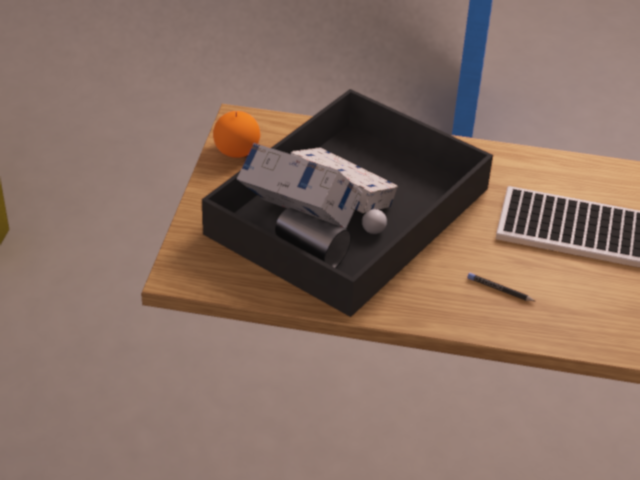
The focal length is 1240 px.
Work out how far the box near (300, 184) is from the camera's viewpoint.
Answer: around 1.91 m
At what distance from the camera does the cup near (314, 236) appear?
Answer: around 1.93 m
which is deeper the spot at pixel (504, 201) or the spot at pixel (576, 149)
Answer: the spot at pixel (576, 149)
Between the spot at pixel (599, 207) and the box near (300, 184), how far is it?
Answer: around 0.53 m
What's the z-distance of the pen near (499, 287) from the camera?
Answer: around 1.94 m
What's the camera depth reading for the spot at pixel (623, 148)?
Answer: around 3.55 m
